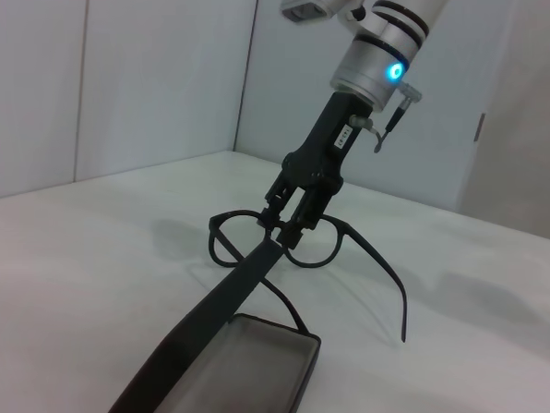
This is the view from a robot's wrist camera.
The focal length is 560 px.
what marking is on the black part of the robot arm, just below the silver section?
a small white label with dark print

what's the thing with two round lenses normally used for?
helping someone see better

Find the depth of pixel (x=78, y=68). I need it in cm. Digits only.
61.8

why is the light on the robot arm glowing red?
it isn't red, the light on the arm is glowing blue.

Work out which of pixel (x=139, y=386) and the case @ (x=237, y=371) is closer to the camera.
pixel (x=139, y=386)

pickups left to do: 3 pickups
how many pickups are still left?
there are 3 pickups left.

